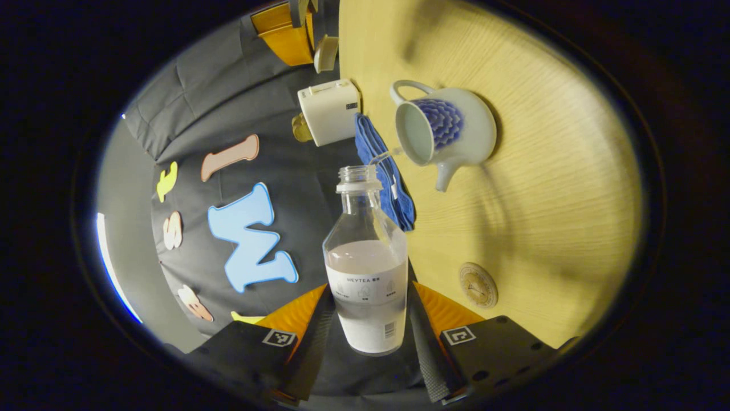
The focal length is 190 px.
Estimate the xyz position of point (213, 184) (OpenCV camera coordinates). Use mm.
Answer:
(-609, -107, 535)

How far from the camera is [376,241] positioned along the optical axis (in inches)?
4.31

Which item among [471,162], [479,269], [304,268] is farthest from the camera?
[304,268]

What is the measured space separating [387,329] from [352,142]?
60.7 centimetres

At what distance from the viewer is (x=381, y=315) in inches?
4.13

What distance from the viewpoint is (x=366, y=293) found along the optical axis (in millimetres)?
101

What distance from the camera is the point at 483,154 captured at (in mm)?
113

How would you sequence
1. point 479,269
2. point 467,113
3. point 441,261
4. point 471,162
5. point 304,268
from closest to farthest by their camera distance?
1. point 467,113
2. point 471,162
3. point 479,269
4. point 441,261
5. point 304,268

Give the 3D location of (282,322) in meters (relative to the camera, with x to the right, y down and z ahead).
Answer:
(-0.046, 0.072, 0.075)

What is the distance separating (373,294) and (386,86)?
374 millimetres

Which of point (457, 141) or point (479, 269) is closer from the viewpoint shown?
point (457, 141)

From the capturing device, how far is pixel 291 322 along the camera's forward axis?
0.076 m

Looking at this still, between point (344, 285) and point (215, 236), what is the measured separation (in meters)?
0.687

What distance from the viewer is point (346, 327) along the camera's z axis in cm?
11.6

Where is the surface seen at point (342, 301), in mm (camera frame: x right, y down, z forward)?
(-16, 72, 109)

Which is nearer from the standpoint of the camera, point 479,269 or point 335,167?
point 479,269

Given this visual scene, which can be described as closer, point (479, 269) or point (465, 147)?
point (465, 147)

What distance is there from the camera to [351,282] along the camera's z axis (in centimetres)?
10.2

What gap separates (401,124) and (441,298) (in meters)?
0.151

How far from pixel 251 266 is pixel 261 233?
0.137 meters

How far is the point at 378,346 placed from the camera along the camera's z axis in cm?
10.8

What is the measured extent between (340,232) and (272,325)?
0.260 feet

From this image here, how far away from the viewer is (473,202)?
0.639ft
